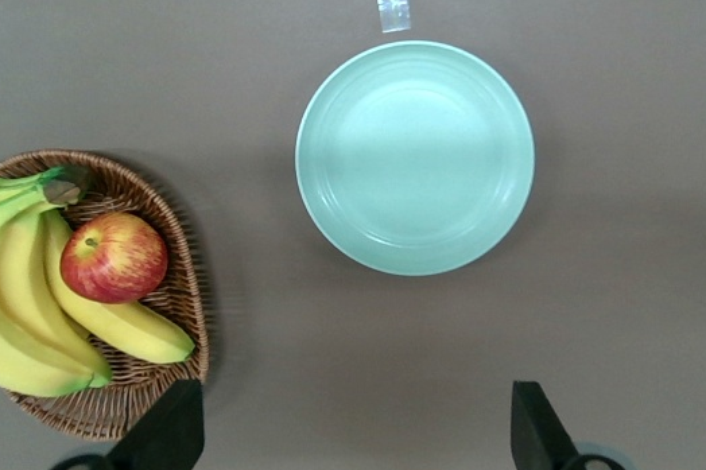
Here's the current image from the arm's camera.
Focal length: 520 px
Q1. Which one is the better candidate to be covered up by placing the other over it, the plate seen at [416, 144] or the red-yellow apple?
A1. the red-yellow apple

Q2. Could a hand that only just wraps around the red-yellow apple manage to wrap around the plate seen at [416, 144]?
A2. no

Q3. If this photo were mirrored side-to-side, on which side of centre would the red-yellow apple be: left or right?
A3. right

